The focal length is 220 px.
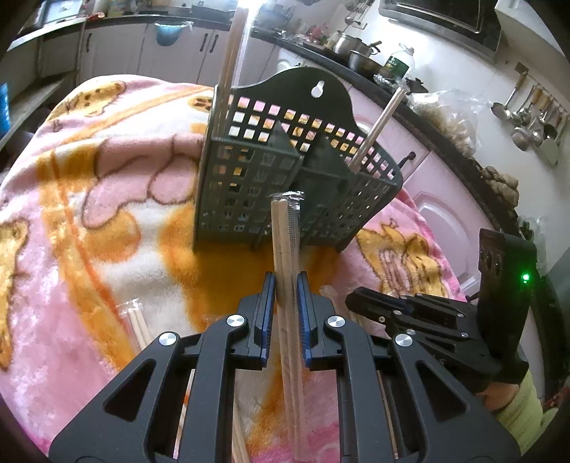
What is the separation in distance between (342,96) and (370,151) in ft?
0.240

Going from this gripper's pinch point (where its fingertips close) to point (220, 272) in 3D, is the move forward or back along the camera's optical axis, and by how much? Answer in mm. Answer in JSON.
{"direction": "forward", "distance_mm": 51}

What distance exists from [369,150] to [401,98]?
0.076 metres

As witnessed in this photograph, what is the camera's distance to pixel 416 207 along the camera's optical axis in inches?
18.60

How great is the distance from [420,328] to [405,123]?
57.3 centimetres

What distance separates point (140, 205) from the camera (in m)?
0.184

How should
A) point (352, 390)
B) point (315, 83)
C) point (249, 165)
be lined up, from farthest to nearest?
point (315, 83) → point (249, 165) → point (352, 390)

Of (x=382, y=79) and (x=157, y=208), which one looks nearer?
(x=157, y=208)

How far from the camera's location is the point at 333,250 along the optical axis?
0.257 meters

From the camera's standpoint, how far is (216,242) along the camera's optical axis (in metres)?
0.194

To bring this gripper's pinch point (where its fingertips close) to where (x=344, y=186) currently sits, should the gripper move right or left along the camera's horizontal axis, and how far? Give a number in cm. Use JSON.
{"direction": "right", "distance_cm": 4.9}

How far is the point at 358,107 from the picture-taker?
2.095 ft

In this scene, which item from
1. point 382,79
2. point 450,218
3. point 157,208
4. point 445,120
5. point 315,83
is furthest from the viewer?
point 382,79

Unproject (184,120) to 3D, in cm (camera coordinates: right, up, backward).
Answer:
(-16.3, 17.4, -30.3)

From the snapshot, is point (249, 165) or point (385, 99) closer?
point (249, 165)

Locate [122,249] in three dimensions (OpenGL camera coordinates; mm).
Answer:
(-139, -19, -151)

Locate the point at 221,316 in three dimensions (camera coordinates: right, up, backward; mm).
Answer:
(-49, -71, -158)

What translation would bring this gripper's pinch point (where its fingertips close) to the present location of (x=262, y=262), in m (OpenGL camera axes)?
(-0.021, 0.001, -0.075)

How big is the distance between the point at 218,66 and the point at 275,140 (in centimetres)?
134.7

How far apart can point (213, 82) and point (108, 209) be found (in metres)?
1.373

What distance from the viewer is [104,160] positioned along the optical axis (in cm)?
18.4

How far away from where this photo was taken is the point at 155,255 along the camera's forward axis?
16.3 centimetres

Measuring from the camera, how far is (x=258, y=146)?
5.05 inches

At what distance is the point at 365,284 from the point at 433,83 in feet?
3.999

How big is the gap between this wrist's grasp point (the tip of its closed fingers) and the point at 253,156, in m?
0.081

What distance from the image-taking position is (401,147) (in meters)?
0.529

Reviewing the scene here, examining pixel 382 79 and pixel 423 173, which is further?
pixel 382 79
